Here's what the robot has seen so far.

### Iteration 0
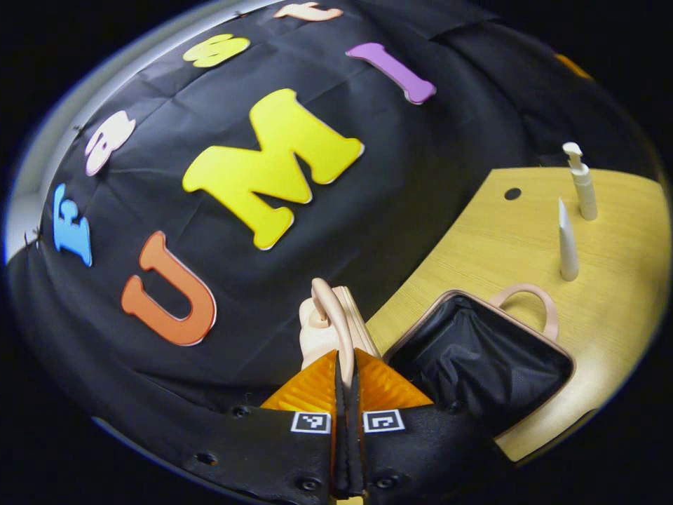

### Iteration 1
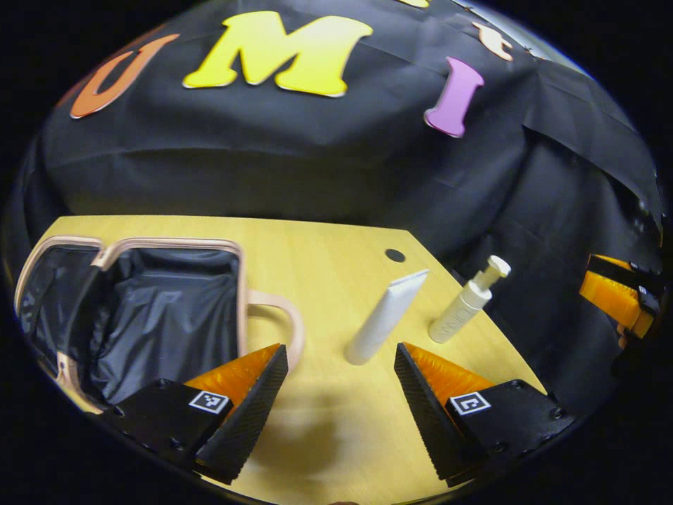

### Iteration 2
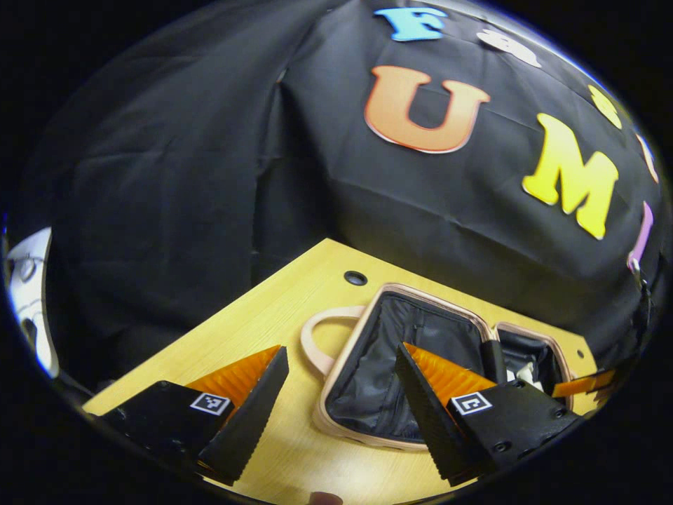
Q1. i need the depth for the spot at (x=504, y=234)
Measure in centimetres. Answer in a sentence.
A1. Along the camera's viewing axis, the spot at (x=504, y=234) is 41.4 centimeters out.

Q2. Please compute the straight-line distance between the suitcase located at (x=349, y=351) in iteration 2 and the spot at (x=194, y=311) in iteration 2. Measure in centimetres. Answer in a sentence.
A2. In the real scene, the suitcase located at (x=349, y=351) in iteration 2 and the spot at (x=194, y=311) in iteration 2 are separated by 54.5 centimeters, point to point.

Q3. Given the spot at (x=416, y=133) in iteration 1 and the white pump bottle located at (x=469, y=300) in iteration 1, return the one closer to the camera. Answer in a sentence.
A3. For the spot at (x=416, y=133) in iteration 1 versus the white pump bottle located at (x=469, y=300) in iteration 1, closer to the camera is the white pump bottle located at (x=469, y=300) in iteration 1.

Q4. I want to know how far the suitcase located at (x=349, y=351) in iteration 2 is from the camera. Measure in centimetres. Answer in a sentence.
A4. The distance between the lens and the suitcase located at (x=349, y=351) in iteration 2 is 21.1 centimeters.

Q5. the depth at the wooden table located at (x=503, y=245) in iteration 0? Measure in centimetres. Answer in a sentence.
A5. The scene depth at the wooden table located at (x=503, y=245) in iteration 0 is 39.5 centimeters.

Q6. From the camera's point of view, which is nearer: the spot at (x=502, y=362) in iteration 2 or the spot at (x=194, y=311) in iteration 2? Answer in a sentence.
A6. Measured from the camera, the closer of the spot at (x=502, y=362) in iteration 2 and the spot at (x=194, y=311) in iteration 2 is the spot at (x=502, y=362) in iteration 2.

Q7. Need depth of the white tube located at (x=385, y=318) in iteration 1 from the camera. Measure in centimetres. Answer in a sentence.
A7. The camera is separated from the white tube located at (x=385, y=318) in iteration 1 by 19.4 centimeters.

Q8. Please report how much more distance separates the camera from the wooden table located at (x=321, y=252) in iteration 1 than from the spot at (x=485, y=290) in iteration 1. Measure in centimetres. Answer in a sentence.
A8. Seen from the camera, the wooden table located at (x=321, y=252) in iteration 1 lies further off than the spot at (x=485, y=290) in iteration 1 by about 18.7 centimeters.

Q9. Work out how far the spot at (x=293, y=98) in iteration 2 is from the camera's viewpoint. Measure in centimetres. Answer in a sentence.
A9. From the lens, the spot at (x=293, y=98) in iteration 2 is about 42.5 centimeters away.

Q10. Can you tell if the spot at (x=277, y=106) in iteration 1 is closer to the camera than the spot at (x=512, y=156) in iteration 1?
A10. yes

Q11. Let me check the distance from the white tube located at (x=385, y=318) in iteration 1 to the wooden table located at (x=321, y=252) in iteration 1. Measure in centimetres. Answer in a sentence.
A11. distance from the white tube located at (x=385, y=318) in iteration 1 to the wooden table located at (x=321, y=252) in iteration 1 is roughly 27.0 centimeters

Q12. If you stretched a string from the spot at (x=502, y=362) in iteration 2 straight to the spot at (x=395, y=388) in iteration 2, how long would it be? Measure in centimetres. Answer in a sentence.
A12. The straight-line distance between the spot at (x=502, y=362) in iteration 2 and the spot at (x=395, y=388) in iteration 2 is 17.1 centimeters.

